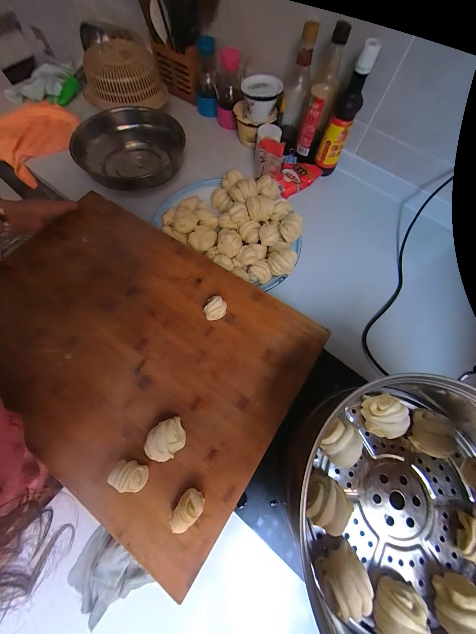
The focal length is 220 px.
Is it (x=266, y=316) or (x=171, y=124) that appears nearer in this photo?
(x=266, y=316)

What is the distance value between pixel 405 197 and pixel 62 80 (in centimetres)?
102.4

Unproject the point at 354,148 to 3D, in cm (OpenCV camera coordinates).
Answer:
(31.0, -45.0, 57.4)

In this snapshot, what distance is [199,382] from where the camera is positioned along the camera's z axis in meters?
0.34

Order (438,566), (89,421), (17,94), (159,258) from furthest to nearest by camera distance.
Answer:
1. (17,94)
2. (159,258)
3. (89,421)
4. (438,566)

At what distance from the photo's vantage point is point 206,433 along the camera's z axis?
0.31m

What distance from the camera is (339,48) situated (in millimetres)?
436

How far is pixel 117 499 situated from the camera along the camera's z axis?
287 millimetres

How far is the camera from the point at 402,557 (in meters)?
0.23

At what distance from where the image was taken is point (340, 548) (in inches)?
8.93

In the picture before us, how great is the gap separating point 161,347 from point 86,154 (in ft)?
1.61

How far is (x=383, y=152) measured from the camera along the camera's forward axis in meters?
0.55

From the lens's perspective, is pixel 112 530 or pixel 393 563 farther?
pixel 112 530

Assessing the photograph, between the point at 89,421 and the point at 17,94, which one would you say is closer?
the point at 89,421

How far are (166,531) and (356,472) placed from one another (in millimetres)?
250

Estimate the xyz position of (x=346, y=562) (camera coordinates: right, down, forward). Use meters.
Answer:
(0.108, 0.244, 0.214)

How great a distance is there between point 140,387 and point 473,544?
43.2 centimetres

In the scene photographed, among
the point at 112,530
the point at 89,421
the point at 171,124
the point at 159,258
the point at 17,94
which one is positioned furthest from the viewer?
the point at 17,94

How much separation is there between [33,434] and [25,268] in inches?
12.15

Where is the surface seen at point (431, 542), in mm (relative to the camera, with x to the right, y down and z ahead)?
(215, 250, 238)

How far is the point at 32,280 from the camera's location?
0.41 metres

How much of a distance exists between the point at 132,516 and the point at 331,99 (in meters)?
0.86

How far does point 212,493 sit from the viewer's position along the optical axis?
28.8cm
